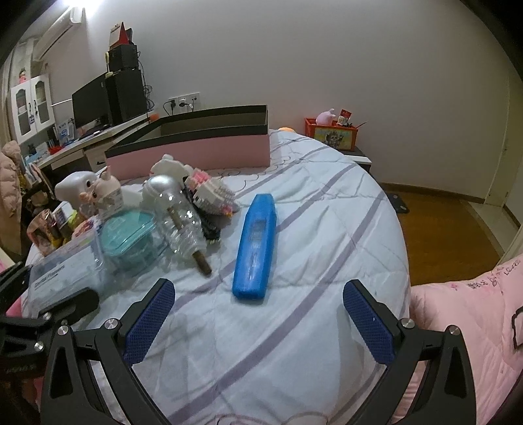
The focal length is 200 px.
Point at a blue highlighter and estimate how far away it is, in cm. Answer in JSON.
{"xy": [257, 241], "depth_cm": 14.2}
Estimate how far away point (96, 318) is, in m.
0.10
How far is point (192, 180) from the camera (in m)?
0.18
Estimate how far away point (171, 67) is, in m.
1.01
